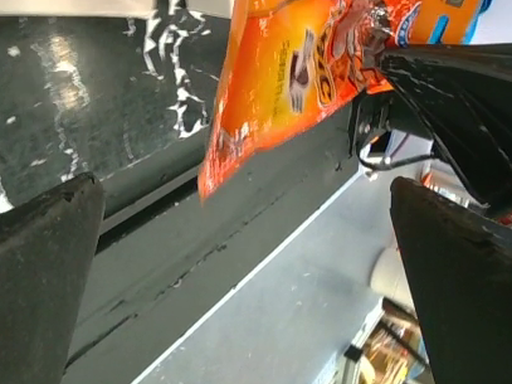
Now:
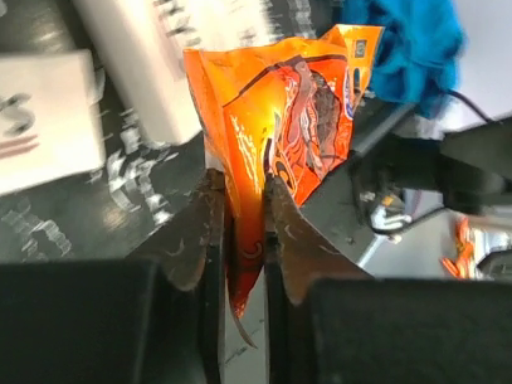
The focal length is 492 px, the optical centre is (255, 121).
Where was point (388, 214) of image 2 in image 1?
[371, 152]
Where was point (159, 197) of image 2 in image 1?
[182, 72]
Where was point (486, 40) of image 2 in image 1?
[506, 5]
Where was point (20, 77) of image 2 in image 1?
out of view
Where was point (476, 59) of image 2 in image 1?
[489, 22]
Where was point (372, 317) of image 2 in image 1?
on the gripper
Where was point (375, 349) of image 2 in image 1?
on the gripper
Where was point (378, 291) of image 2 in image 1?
on the gripper
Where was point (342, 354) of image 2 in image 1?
on the gripper
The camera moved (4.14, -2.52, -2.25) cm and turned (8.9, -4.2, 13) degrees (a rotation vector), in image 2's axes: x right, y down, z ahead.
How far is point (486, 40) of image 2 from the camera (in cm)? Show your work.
Match in image 1: (506, 5)
Lens distortion: small
Corrected for the turn = (506, 5) rotated by (-8.9, 4.2, -13) degrees = (519, 23)
Shift in x = 519 - 486 = 33 px
Pixels from centre = 519 - 255 = 264 px
Depth = (focal length * move right - pixels from centre * move ahead) / shift = (492 * 4.14 - 264 * (-2.25)) / 33 = (2036.88 - (-594)) / 33 = 2630.88 / 33 = 79.7 cm
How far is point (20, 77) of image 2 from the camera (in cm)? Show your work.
Match in image 1: out of view, so can't triangulate
Estimated depth: about 21.0 cm
